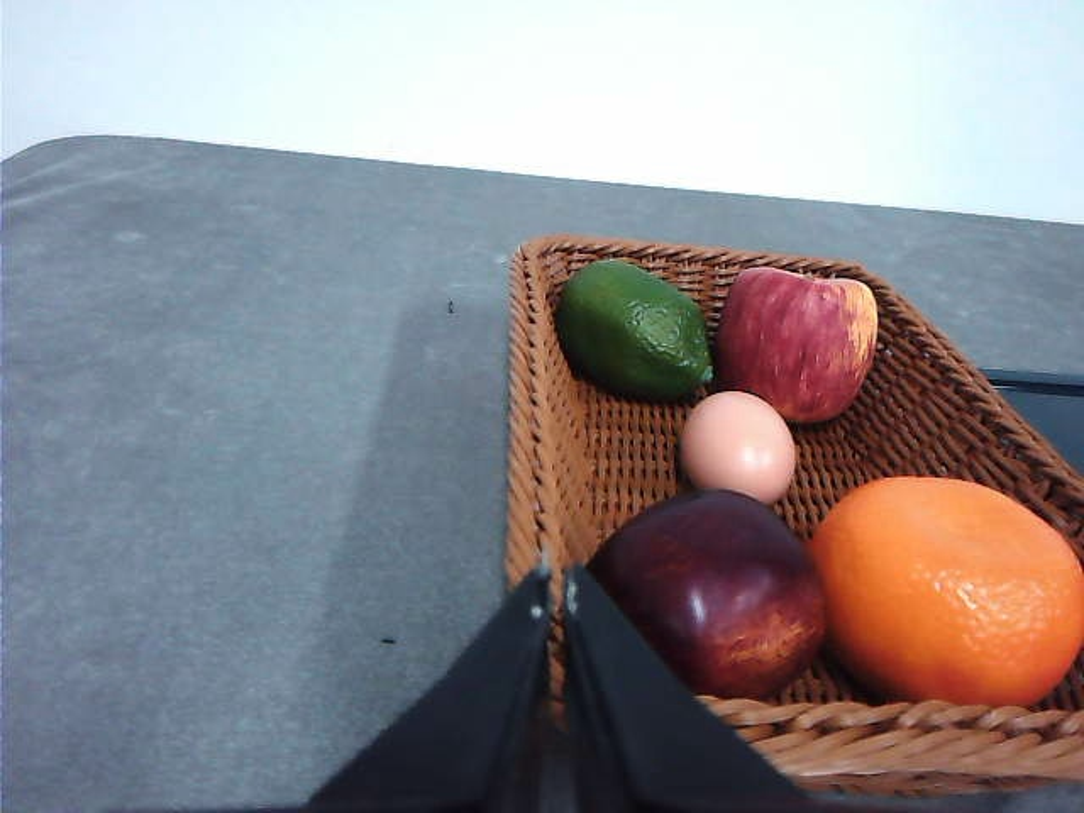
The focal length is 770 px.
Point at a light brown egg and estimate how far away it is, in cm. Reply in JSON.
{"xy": [739, 447], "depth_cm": 28.9}
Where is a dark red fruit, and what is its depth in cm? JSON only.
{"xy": [712, 590], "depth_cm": 19.8}
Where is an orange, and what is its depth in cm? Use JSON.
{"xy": [947, 590], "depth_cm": 20.9}
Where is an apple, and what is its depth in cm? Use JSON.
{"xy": [798, 341], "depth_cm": 33.4}
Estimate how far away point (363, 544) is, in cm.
29.1
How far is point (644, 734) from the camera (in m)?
0.079
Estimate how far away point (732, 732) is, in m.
0.080
